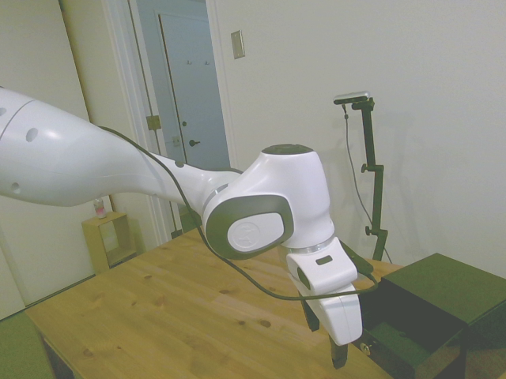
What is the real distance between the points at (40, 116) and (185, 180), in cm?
20.0
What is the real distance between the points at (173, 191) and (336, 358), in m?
0.348
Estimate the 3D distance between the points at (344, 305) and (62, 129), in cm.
37.4
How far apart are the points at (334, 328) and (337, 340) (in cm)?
2.2
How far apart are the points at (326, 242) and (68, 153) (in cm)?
32.0
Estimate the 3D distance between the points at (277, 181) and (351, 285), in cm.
16.2
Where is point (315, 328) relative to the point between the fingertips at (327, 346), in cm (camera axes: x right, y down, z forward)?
-1.3, -1.5, 3.6
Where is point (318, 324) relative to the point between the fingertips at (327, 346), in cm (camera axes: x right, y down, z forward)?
-0.9, -2.1, 3.5
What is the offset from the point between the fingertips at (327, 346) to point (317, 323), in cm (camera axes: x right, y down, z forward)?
-1.0, -2.4, 3.4
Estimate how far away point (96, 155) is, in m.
0.336
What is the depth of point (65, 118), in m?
0.324
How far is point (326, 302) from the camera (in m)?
0.383
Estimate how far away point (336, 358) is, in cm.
46.1
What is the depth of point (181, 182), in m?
0.463
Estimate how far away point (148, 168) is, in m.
0.436
